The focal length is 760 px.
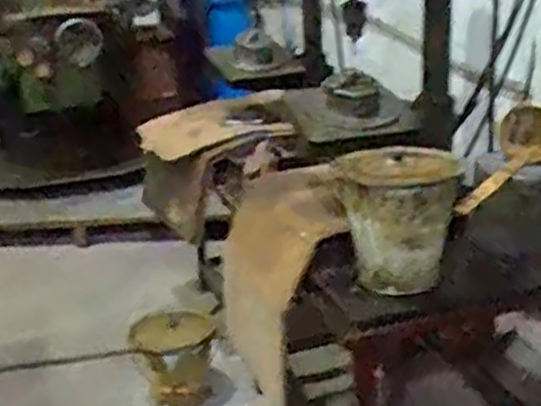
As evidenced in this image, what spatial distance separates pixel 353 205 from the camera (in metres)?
1.46

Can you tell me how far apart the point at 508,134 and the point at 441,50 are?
25.4 centimetres

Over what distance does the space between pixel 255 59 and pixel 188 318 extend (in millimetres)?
913

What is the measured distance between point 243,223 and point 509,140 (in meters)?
0.65

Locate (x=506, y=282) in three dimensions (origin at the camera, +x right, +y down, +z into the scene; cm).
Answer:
(55.7, 18.8, 177.5)

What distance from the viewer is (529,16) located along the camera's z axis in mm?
2428

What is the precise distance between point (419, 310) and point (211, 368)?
2.511 feet

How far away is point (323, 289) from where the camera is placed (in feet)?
5.98

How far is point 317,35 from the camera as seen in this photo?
2.69 metres

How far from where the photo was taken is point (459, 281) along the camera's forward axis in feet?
5.88

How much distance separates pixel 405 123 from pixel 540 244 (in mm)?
418

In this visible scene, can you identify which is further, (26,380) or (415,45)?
(26,380)

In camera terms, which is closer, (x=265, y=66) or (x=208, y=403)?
(x=208, y=403)

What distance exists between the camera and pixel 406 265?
1.47 meters

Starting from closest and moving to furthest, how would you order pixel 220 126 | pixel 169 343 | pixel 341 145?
pixel 341 145 → pixel 169 343 → pixel 220 126

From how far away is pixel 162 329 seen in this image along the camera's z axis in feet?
7.57

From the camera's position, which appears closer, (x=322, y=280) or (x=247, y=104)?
(x=322, y=280)

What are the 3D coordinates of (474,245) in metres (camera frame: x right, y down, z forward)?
(0.475, 0.099, 1.758)

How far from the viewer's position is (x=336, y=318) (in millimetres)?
1884

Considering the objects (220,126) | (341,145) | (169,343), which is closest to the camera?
(341,145)

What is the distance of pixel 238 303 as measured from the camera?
2059 millimetres

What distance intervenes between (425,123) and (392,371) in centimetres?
65.4

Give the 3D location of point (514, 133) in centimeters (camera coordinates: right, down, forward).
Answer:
(56.7, -16.2, 174.8)
